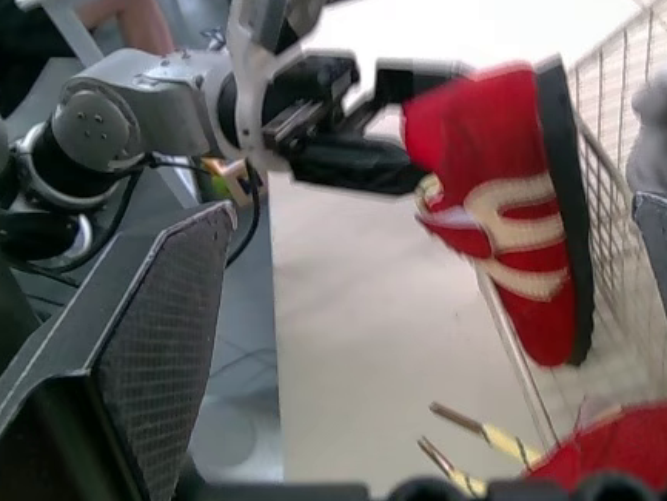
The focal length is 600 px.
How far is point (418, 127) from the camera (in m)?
0.23
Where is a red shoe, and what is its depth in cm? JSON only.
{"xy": [496, 131], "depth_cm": 21.8}
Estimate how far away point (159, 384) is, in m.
0.07
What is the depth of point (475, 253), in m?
0.24
